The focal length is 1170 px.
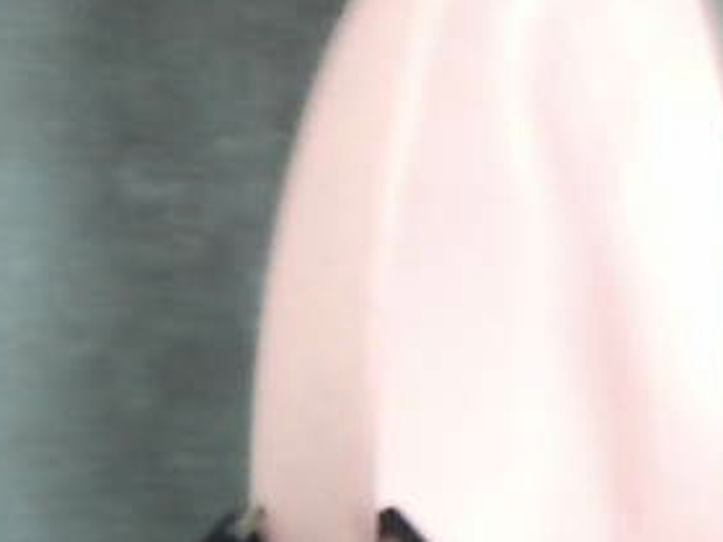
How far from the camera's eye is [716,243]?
10.09 inches

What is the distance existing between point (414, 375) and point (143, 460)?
0.13 meters

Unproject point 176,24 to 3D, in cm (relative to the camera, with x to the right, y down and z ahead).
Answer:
(-4.4, -5.9, 27.7)

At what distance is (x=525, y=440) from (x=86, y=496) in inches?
4.82

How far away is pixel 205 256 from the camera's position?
0.28 m

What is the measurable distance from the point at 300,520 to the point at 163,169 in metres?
0.18

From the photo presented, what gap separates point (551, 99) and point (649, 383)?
0.212 feet

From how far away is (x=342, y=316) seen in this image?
112 millimetres

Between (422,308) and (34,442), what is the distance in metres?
0.14

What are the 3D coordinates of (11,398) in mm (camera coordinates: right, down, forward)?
(-81, 30, 270)

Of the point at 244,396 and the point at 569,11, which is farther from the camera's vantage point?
the point at 244,396

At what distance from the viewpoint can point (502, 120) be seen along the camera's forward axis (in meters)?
0.19

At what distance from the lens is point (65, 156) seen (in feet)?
0.90

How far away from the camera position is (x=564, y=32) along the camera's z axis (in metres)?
0.21

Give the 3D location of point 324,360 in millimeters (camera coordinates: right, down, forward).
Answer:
(-4, 9, 112)

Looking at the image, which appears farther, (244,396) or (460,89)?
(244,396)

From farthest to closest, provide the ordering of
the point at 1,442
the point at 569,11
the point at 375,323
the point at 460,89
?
the point at 1,442 → the point at 569,11 → the point at 460,89 → the point at 375,323

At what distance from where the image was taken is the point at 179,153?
0.28 metres

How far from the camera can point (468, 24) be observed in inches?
7.17

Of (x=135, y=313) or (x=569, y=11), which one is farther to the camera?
(x=135, y=313)

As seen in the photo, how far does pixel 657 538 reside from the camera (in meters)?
0.23

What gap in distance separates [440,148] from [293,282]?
6.2 centimetres

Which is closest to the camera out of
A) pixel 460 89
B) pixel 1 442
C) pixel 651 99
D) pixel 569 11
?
pixel 460 89
